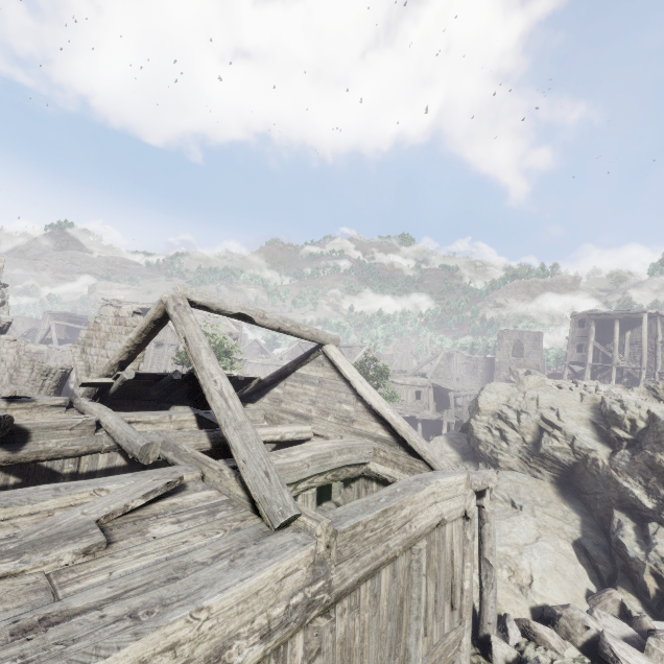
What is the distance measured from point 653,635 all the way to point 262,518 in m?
10.3

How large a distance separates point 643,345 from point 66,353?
56764mm

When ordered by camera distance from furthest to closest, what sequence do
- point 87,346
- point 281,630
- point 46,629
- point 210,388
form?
point 87,346, point 210,388, point 281,630, point 46,629

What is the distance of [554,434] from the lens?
45.4ft

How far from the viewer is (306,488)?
6988mm

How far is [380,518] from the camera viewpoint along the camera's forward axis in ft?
15.3

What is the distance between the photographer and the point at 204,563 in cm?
325

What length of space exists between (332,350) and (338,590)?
22.2 feet

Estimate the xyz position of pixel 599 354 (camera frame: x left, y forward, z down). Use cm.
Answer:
(-2928, 3653, 255)

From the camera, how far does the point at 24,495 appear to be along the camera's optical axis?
383cm

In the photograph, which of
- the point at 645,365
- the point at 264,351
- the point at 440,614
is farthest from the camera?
the point at 264,351

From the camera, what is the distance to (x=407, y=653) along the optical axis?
5.26m

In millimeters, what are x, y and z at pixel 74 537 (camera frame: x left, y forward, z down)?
(2466, 3196, 1974)

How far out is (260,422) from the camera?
11023 mm

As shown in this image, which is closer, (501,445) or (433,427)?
(501,445)

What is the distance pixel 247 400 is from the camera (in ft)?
40.2

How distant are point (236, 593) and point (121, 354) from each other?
695cm

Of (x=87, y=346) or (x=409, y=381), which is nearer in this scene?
(x=87, y=346)

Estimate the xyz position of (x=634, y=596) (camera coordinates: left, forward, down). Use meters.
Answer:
(-8.42, 9.29, 7.40)

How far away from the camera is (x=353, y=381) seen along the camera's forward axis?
929 cm

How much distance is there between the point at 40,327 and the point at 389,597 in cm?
7064

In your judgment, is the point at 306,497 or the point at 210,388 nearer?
the point at 210,388

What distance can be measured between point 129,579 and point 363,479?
21.5 feet
